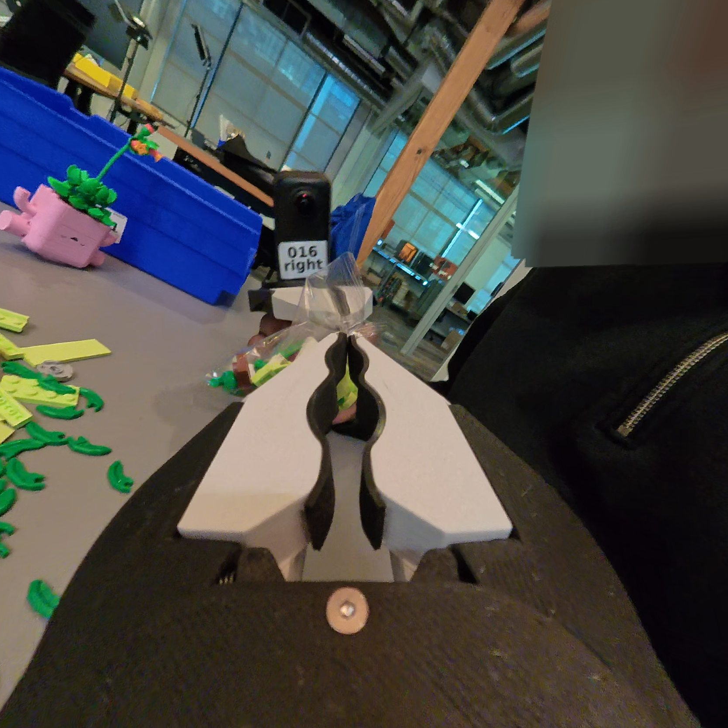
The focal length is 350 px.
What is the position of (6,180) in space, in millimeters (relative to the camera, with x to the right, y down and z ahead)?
(-341, -174, 329)

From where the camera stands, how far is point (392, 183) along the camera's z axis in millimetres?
2740

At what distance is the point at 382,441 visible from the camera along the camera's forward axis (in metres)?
0.083

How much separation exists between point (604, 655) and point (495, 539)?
0.064 ft

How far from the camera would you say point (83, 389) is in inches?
7.92

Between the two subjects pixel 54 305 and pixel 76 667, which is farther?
pixel 54 305

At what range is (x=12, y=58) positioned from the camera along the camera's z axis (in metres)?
1.467

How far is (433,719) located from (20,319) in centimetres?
28.7

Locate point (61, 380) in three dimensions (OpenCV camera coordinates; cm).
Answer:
(-17.4, 1.0, 19.7)

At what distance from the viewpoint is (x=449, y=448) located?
8.2cm

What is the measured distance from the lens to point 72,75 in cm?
234.4

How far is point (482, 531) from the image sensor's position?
0.065 meters

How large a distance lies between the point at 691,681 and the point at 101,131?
2.444 ft

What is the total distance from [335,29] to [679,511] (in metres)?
6.608

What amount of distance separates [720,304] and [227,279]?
41.8 centimetres

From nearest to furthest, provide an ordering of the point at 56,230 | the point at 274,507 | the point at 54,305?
the point at 274,507
the point at 54,305
the point at 56,230

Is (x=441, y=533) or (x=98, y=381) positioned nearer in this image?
(x=441, y=533)

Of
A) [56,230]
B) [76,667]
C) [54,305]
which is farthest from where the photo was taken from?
[56,230]

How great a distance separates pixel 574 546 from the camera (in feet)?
0.206

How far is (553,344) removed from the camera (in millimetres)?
275

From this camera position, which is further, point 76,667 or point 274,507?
point 274,507

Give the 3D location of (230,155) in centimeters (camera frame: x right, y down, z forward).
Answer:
(-54.9, -84.9, 144.8)

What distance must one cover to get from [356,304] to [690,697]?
0.222m
